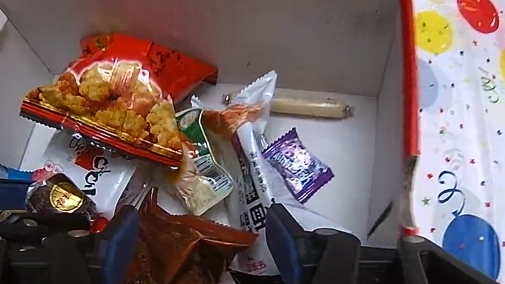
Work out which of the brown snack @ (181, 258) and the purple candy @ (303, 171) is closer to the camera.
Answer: brown snack
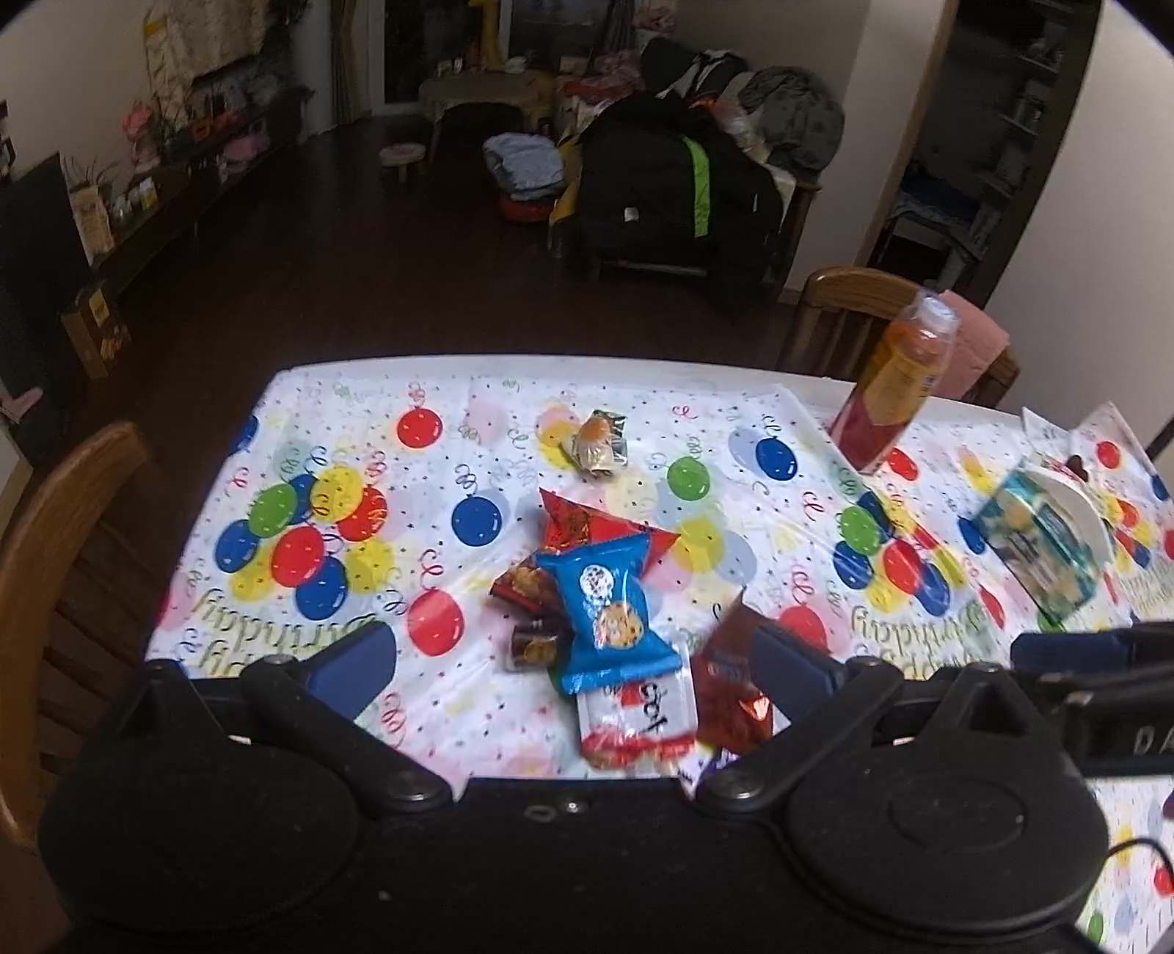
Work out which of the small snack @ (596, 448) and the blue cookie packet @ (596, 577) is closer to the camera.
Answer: blue cookie packet
